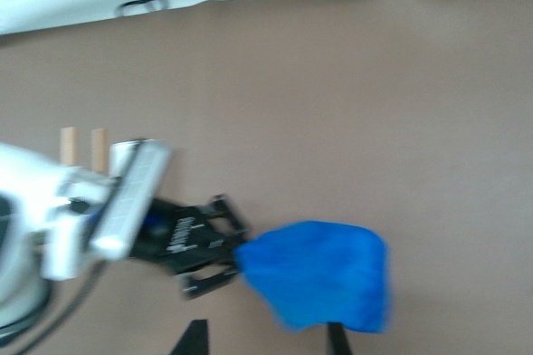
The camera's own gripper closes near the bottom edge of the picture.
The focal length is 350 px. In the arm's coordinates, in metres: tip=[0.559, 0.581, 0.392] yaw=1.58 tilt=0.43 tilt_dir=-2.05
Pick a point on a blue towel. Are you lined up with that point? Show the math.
Blue towel: at (320, 273)
Spot straight below the gripper: (363, 280)
Offset right in the picture ≈ -0.044 m
Offset up in the picture ≈ 0.009 m
Picture right, in the arm's axes = (cos(yaw), sin(yaw)) = (cos(1.58), sin(1.58)) = (-0.009, 1.000)
Picture up, in the arm's axes = (-sin(yaw), cos(yaw)) = (-1.000, -0.009)
Move = offset right × picture right + offset up × picture up = -0.044 × (-0.009, 1.000) + 0.009 × (-1.000, -0.009) = (-0.009, -0.044) m
New position = tip + move = (0.559, 0.581) + (-0.009, -0.044) = (0.550, 0.537) m
Distance to move = √((-0.009)² + (-0.044)²) = 0.045 m
Lined up (within 0.02 m)? 0.045 ≥ 0.02, so no
